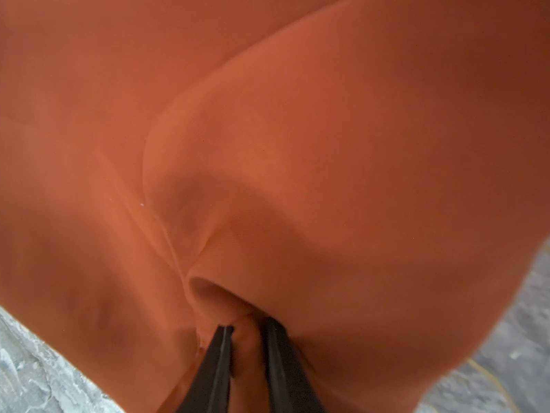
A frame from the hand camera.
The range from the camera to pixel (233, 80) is 7.9 centimeters.
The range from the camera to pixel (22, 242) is 12.9 centimeters.
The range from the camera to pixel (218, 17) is 8.0 centimeters.
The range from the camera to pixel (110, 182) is 10.4 centimeters.
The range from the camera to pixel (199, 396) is 5.7 centimeters.
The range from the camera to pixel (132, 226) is 10.6 centimeters.
